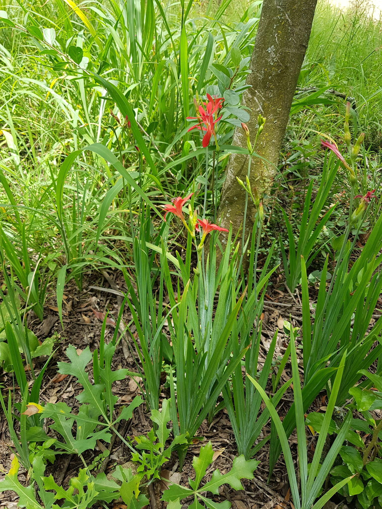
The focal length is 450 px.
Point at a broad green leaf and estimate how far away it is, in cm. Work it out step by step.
Position in the image: (232, 475)
Opposite edges: (203, 490), (259, 461)
Apparent size = sqrt((259 - 203)^2 + (490 - 461)^2) = 63 px
Real size ≈ 10.3 cm
Depth = focal length * real size / apparent size = 450 * 10.3 / 63 = 73.6 cm
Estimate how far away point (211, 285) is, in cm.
87.4
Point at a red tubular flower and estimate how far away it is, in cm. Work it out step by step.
Position in the image: (207, 118)
Opposite edges: (202, 144), (213, 97)
Apparent size = sqrt((213 - 202)^2 + (144 - 97)^2) = 48 px
Real size ≈ 8.2 cm
Depth = focal length * real size / apparent size = 450 * 8.2 / 48 = 76.9 cm
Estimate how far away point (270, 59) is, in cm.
102.7
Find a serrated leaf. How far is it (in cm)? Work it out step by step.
Position in the image: (83, 378)
Opposite edges: (68, 346), (107, 421)
Apparent size = sqrt((107 - 68)^2 + (421 - 346)^2) = 85 px
Real size ≈ 15.9 cm
Depth = focal length * real size / apparent size = 450 * 15.9 / 85 = 84.2 cm
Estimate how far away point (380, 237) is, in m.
0.873
